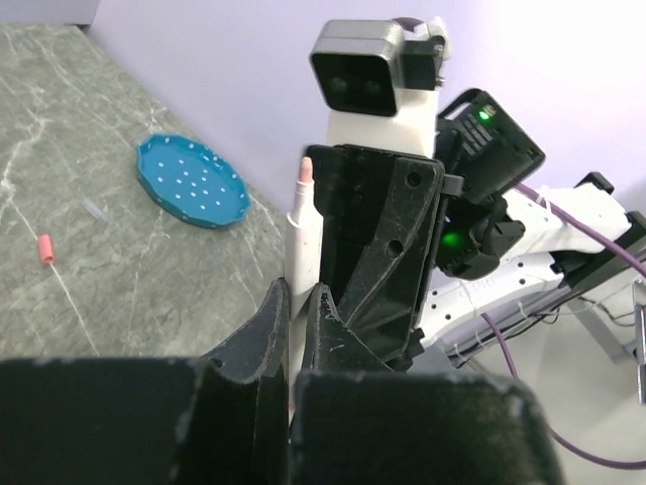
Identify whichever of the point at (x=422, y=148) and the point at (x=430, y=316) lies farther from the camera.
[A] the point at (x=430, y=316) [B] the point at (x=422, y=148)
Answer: [A] the point at (x=430, y=316)
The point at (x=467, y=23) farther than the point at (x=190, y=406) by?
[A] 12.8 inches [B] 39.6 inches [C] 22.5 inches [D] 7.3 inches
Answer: [C] 22.5 inches
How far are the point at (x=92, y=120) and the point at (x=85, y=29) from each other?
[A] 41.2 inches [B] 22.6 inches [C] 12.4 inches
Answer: [C] 12.4 inches
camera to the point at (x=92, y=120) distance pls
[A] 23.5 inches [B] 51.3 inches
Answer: [A] 23.5 inches
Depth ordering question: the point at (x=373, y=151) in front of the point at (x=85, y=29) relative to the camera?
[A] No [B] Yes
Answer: [B] Yes
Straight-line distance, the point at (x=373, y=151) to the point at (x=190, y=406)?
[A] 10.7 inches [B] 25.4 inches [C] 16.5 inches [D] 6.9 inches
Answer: [D] 6.9 inches
